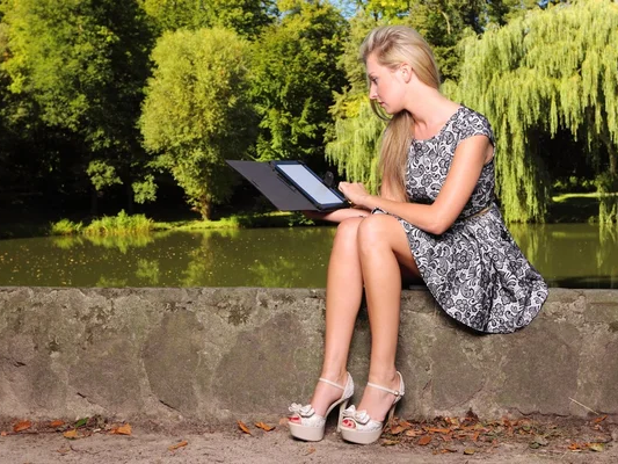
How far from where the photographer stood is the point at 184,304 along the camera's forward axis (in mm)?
3286

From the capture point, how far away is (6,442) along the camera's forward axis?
123 inches

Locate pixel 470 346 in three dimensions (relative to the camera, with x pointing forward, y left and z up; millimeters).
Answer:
(3168, -547, -388)

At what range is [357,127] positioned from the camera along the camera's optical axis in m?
22.9

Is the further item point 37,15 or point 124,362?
point 37,15

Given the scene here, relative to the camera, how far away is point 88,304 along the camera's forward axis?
10.9 ft

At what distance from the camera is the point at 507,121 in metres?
18.8

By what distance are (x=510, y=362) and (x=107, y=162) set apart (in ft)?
101

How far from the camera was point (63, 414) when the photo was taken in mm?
3337

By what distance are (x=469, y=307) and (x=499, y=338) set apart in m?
0.19

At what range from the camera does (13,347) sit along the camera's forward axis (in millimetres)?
3350

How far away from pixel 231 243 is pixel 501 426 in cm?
2175

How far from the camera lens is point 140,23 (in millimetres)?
34961

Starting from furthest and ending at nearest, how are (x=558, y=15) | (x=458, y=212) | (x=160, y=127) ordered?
1. (x=160, y=127)
2. (x=558, y=15)
3. (x=458, y=212)

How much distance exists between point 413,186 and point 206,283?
508 inches

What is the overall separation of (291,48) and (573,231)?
17351mm

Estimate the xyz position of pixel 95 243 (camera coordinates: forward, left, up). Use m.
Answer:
(25.84, 5.94, -0.31)

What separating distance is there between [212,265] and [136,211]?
54.3 feet

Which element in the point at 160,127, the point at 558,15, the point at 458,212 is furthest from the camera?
the point at 160,127

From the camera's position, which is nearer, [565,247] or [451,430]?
[451,430]

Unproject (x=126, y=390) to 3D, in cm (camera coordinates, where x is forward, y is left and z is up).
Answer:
(331, 65, -57)

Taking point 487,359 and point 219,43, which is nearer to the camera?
point 487,359

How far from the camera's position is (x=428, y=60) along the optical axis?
124 inches
